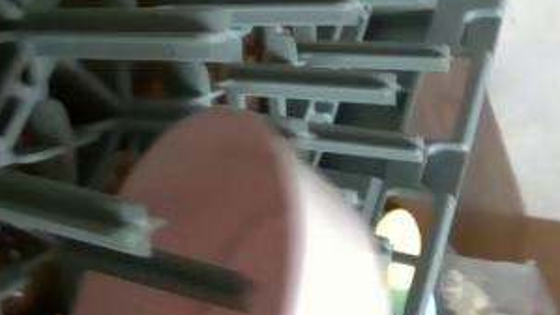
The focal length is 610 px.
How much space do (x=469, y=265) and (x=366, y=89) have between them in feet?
1.507

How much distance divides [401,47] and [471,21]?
0.088 metres

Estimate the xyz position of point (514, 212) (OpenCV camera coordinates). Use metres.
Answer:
(0.415, 0.099, 1.094)

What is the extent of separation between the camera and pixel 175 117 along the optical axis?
235mm

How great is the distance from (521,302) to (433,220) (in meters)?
0.593

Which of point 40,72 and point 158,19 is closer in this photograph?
point 158,19

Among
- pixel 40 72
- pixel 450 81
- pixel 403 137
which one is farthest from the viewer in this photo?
pixel 450 81

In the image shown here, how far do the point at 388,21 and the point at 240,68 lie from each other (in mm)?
153

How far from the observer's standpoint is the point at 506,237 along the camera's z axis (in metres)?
1.050

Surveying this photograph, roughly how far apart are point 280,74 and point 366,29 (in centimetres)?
14.1

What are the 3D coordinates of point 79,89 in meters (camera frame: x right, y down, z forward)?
(-0.071, -0.024, 0.212)

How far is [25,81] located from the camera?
0.197m

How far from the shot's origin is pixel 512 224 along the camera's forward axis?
3.571ft

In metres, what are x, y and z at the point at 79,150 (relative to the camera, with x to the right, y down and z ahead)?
(-0.072, -0.002, 0.217)

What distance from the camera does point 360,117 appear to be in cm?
37.9

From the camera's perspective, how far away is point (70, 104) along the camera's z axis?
8.39 inches

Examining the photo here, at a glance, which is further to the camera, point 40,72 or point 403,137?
point 403,137

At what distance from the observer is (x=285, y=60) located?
0.318 m

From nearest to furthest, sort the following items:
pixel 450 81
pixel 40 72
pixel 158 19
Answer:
1. pixel 158 19
2. pixel 40 72
3. pixel 450 81

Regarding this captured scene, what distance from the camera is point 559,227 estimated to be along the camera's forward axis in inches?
47.46

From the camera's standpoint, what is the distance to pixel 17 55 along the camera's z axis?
0.620 feet

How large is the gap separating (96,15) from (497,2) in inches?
10.91
